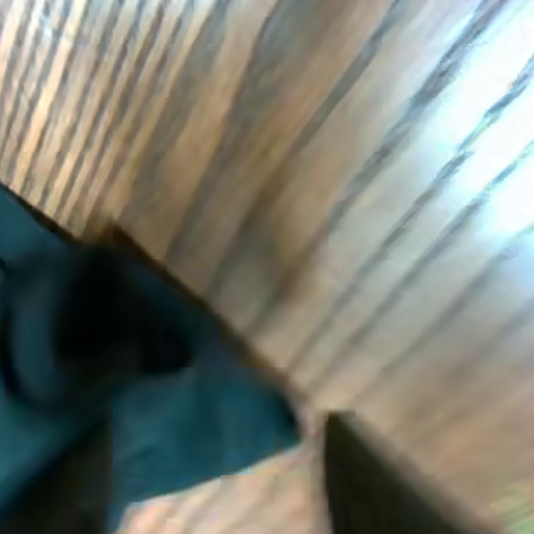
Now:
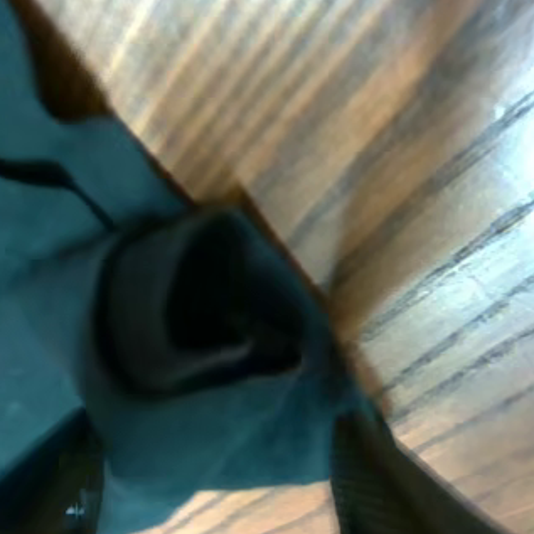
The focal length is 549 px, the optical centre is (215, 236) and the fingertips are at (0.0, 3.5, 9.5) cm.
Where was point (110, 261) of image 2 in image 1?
[6, 301]
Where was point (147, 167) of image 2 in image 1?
[30, 216]
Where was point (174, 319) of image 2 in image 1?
[63, 341]
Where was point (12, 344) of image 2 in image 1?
out of view
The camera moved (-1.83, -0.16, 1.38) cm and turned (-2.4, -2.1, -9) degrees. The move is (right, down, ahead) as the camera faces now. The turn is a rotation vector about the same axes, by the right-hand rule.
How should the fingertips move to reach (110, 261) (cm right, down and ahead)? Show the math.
Match in image 1: (6, 301)
Lens distortion: small
Without the rotation = (6, 301) rotated by (2.4, 2.1, 9) degrees = (24, 246)
Parallax in x = 24 - 110 = -86 px
Pixels from centre = 24 - 215 = -191 px
Depth = (focal length × move right - pixels from centre × move ahead) / parallax = (549 × (-1.83) - (-191) × 1.38) / (-86) = (-1004.67 - (-263.58)) / (-86) = -741.09 / (-86) = 8.6 cm
Right of the camera = (x - centre x) × depth / focal length = (110 - 215) × 8.6 / 549 = -1.6 cm
Down from the camera = (y - centre y) × depth / focal length = (261 - 236) × 8.6 / 549 = 0.4 cm
Offset = (right, down, depth) - fingertips = (-1.6, 0.4, 8.6) - (0.0, 3.5, 9.5) = (-1.6, -3.1, -0.9) cm
If I closed now, would that point be between the fingertips? no
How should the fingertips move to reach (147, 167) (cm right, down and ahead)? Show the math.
Match in image 1: (30, 216)
Lens distortion: small
Without the rotation = (30, 216) rotated by (2.4, 2.1, 9) degrees = (59, 166)
Parallax in x = 59 - 147 = -88 px
Pixels from centre = 59 - 215 = -156 px
Depth = (focal length × move right - pixels from centre × move ahead) / parallax = (549 × (-1.83) - (-156) × 1.38) / (-88) = (-1004.67 - (-215.28)) / (-88) = -789.39 / (-88) = 9.0 cm
Right of the camera = (x - centre x) × depth / focal length = (147 - 215) × 9.0 / 549 = -1.1 cm
Down from the camera = (y - centre y) × depth / focal length = (167 - 236) × 9.0 / 549 = -1.1 cm
Offset = (right, down, depth) - fingertips = (-1.1, -1.1, 9.0) - (0.0, 3.5, 9.5) = (-1.1, -4.6, -0.5) cm
If I closed now, would that point be between the fingertips? no
